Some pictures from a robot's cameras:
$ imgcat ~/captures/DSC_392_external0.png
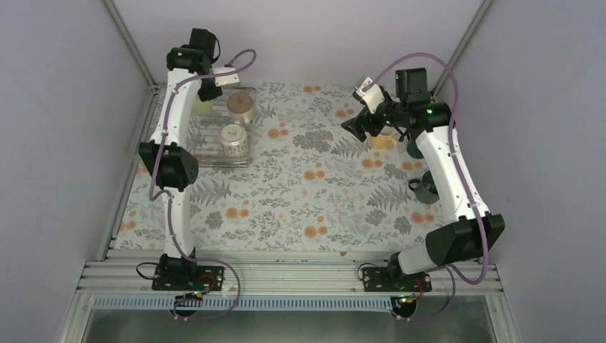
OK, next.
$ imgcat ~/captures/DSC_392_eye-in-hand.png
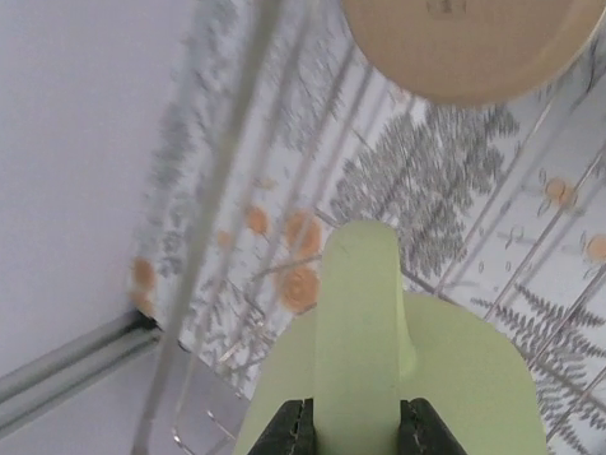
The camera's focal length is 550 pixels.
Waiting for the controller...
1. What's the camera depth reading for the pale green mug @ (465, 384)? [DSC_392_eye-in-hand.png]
124 mm
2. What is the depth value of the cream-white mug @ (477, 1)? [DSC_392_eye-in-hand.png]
170 mm
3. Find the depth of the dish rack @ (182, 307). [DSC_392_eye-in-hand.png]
463 mm
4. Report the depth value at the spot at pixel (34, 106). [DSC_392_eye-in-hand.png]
330 mm
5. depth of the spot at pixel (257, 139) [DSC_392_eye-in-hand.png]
371 mm
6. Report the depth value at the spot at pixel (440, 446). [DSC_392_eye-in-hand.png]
68 mm
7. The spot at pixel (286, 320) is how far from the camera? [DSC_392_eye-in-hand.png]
402 mm
